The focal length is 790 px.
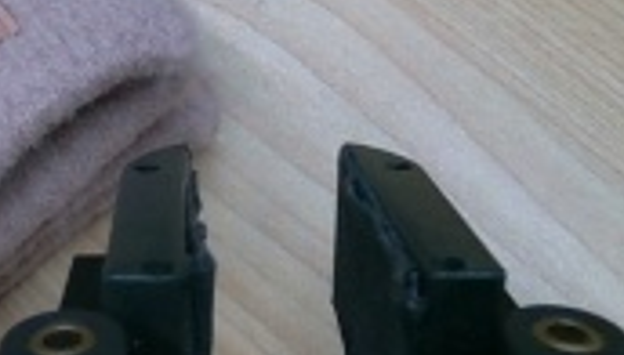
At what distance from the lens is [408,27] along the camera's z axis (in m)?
0.174

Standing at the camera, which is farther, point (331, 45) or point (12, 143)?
point (331, 45)

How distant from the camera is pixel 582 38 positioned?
0.179 meters

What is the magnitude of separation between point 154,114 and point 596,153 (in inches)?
3.61

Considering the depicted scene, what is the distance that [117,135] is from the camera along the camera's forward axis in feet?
0.450

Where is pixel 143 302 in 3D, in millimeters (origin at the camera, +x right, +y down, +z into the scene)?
(-16, 11, 71)

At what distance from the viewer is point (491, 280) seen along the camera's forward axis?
0.246 feet

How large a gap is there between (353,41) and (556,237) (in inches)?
2.24

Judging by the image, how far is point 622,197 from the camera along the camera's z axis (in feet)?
0.555

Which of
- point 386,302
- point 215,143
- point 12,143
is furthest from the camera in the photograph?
point 215,143

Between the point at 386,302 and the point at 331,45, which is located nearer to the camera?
the point at 386,302

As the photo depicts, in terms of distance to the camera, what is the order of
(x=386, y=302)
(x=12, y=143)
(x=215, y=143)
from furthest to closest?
(x=215, y=143), (x=12, y=143), (x=386, y=302)

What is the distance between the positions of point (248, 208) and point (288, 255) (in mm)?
12

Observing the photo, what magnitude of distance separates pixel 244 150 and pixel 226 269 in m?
0.025

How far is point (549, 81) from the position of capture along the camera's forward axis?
0.175 meters

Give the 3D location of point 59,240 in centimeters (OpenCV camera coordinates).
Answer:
(-4.8, 1.2, 14.5)

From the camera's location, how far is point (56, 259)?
0.482 feet

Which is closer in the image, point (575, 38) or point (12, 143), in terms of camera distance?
point (12, 143)

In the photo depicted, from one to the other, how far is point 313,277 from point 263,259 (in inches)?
0.41

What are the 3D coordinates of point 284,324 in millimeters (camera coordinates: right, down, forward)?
(-6, 28, 151)

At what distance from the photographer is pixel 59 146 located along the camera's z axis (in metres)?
0.131

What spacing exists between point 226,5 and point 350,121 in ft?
0.121

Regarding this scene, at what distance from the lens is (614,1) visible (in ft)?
0.601
